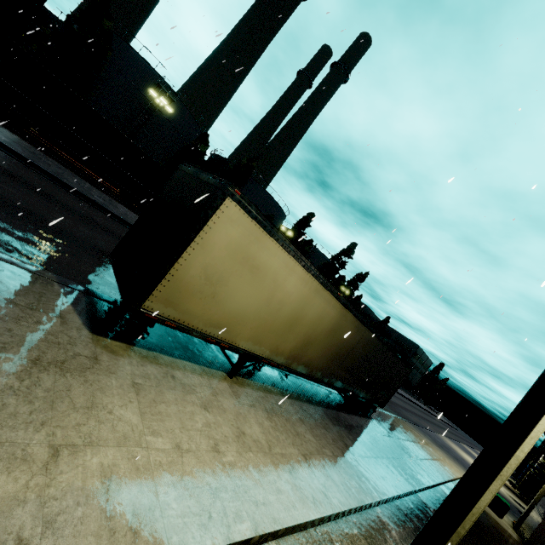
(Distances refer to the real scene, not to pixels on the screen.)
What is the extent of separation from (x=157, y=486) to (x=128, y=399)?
1.35 m

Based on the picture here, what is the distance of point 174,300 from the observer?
509 centimetres

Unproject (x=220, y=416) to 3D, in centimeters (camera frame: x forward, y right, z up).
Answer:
(536, -103, -284)

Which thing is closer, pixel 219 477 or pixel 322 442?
pixel 219 477

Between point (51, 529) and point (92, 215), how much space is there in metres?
13.8

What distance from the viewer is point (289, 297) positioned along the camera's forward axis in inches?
271

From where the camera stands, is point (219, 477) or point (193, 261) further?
point (193, 261)

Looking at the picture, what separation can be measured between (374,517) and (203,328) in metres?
6.15

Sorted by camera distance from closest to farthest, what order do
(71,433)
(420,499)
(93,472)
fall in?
(93,472), (71,433), (420,499)

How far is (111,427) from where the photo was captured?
352 cm

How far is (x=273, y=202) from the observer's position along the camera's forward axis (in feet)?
158

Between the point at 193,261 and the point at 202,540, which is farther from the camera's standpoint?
the point at 193,261

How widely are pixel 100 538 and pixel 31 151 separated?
19827 millimetres

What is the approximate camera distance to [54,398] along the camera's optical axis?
3334mm

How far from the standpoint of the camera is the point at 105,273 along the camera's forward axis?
27.2 ft

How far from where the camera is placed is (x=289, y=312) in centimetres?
713

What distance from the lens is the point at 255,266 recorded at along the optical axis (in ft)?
19.1

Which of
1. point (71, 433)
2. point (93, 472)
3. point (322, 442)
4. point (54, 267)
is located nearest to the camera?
point (93, 472)

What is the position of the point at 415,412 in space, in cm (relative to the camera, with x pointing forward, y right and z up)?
(4447, 2342, -2286)

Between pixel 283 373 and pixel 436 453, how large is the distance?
1734 centimetres

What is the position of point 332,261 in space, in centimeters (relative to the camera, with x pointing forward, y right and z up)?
(5712, 1259, 241)

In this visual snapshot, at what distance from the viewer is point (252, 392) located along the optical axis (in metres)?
7.36

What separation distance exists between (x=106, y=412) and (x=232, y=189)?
3861 mm
